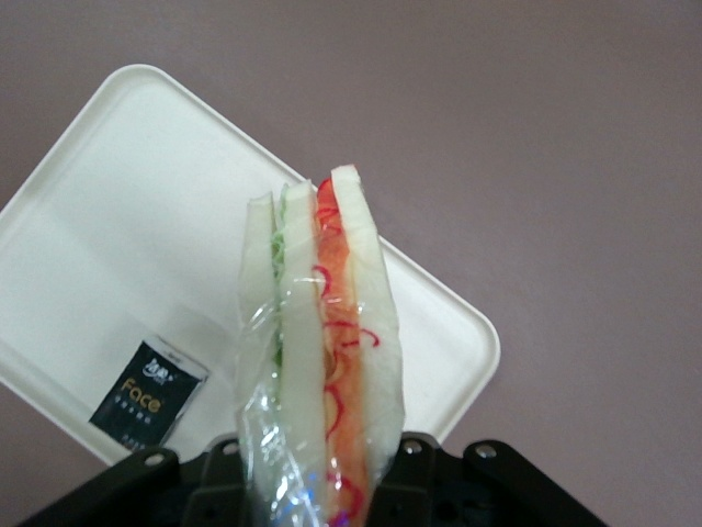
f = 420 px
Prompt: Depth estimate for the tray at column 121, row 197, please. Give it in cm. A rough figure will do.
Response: 34 cm

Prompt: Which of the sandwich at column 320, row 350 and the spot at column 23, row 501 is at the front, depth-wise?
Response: the sandwich at column 320, row 350

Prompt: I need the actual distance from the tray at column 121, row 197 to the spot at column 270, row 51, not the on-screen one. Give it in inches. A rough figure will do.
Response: 7 in

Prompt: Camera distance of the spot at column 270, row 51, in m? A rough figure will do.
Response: 0.34 m

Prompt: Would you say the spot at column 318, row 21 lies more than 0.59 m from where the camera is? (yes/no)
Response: no

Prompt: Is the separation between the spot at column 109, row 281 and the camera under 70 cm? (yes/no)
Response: yes

